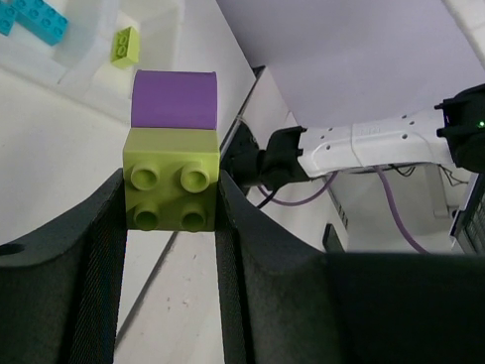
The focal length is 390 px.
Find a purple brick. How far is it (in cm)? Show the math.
Position in the image: (175, 99)
Endpoints: (132, 99), (217, 101)
Size in pixels = √((217 − 132)² + (101 − 99)²) = 85 px
True size ≈ 3.1 cm
Depth = focal length × true size ÷ size in pixels = 390 × 3.1 ÷ 85 = 14.2 cm
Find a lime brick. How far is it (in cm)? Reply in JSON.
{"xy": [124, 45], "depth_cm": 51.7}
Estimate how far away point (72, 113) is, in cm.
46.3
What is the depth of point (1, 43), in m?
0.37
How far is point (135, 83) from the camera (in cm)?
14.4
